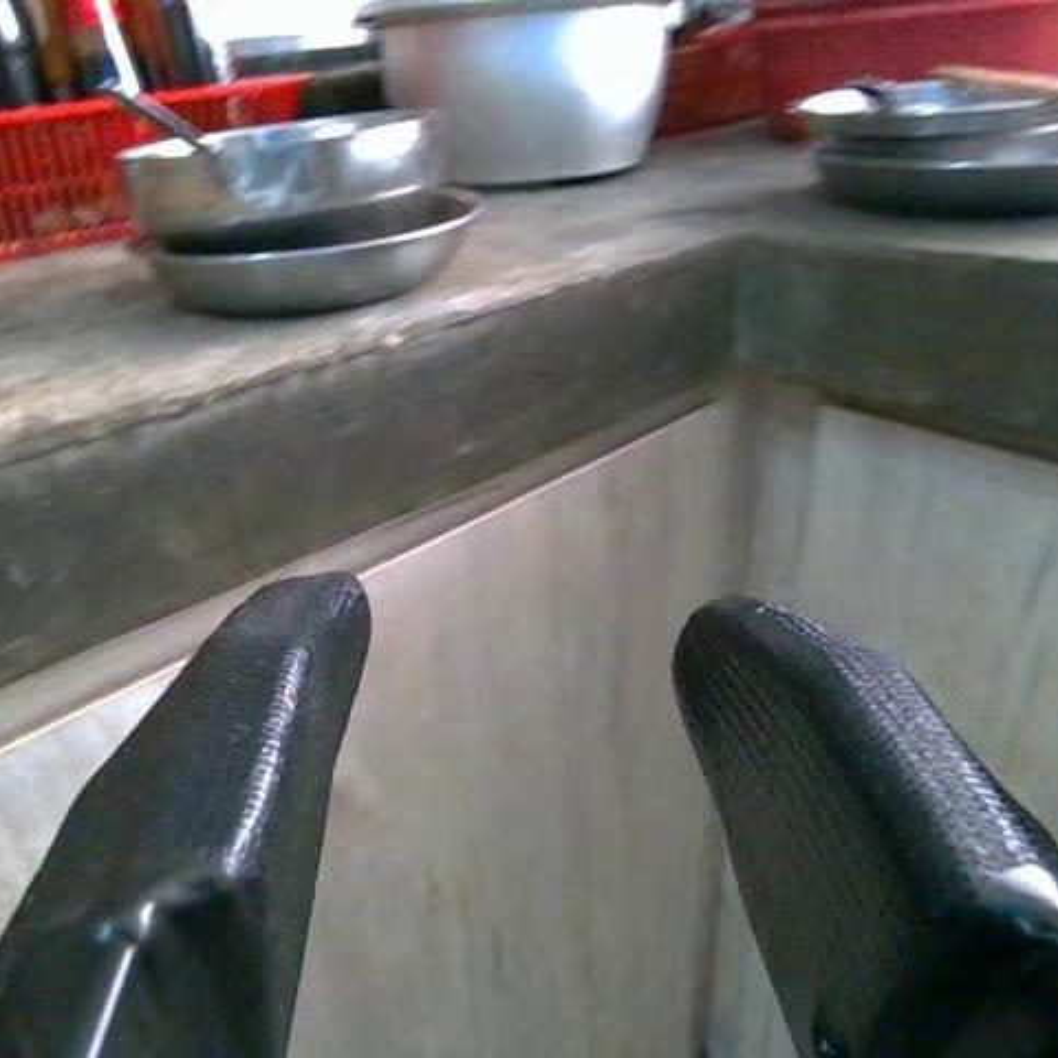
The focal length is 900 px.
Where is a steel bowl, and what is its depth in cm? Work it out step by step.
Position in the image: (292, 170)
Endpoints: (131, 201), (442, 148)
Span in the image = sqrt((442 - 131)^2 + (201 - 148)^2) = 315 px
Real span: about 13.3 cm
Distance = focal length * real span / span in the image = 900 * 13.3 / 315 = 38.0 cm
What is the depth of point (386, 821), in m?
0.426
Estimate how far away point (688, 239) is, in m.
0.437
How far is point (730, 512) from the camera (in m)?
0.525
